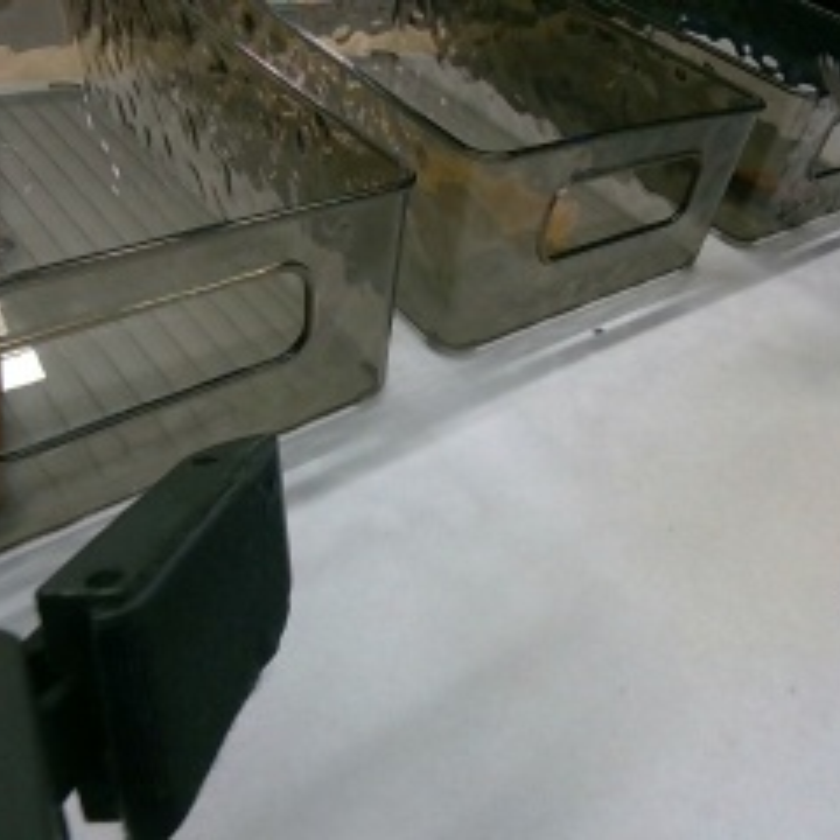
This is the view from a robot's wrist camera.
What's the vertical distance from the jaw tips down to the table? 9.2 cm.
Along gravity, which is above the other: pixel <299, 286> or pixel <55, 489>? Pixel <299, 286>.
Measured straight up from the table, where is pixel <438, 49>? 2.0 cm.
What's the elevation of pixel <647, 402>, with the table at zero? 0.0 cm.
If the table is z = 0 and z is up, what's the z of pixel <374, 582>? 0.0 cm.
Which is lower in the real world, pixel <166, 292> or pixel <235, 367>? Pixel <235, 367>.
